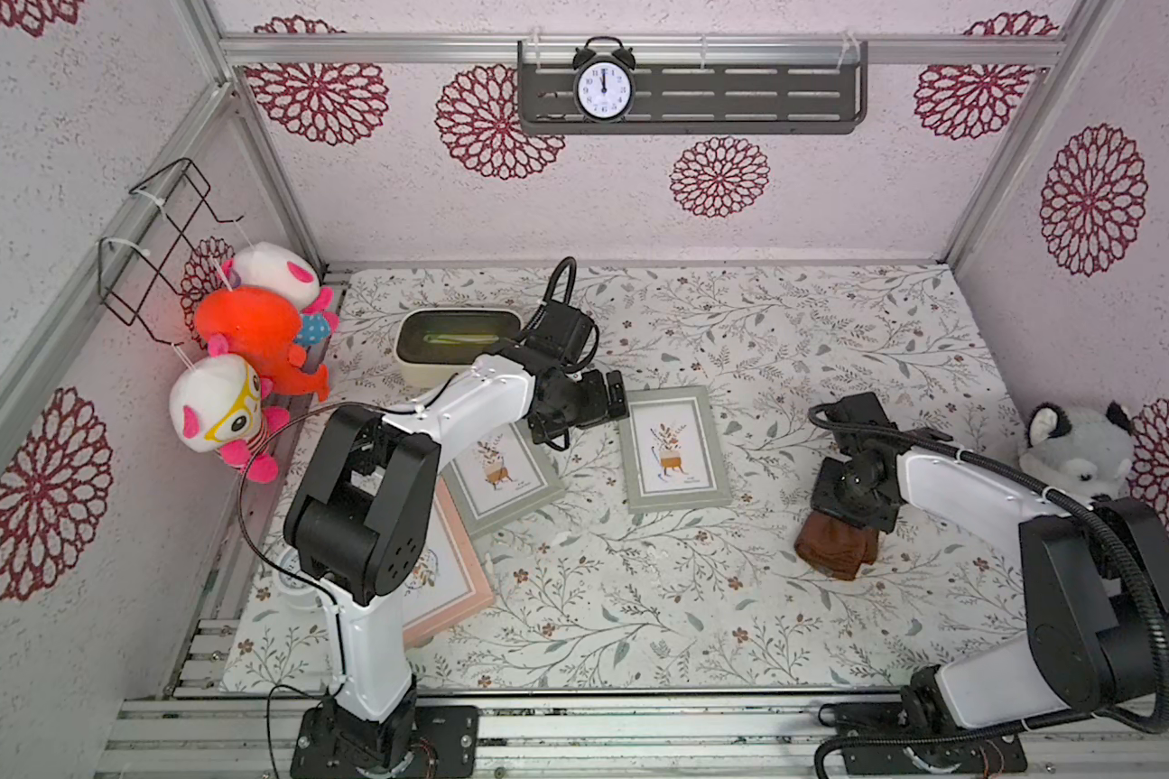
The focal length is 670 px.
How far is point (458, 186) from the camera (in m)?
1.150
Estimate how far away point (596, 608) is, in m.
0.854
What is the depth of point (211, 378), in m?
0.818
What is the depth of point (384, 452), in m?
0.545
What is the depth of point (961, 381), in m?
1.081
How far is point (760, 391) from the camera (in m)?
1.065
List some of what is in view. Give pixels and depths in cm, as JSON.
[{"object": "white plush with yellow glasses", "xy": [218, 399], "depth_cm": 81.8}, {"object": "black alarm clock", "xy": [604, 68], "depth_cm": 90.6}, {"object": "red plush toy", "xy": [247, 322], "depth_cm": 89.7}, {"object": "white pink plush top", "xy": [280, 268], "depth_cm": 96.1}, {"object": "black wire basket", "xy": [141, 270], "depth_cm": 76.5}]
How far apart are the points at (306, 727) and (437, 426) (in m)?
0.470
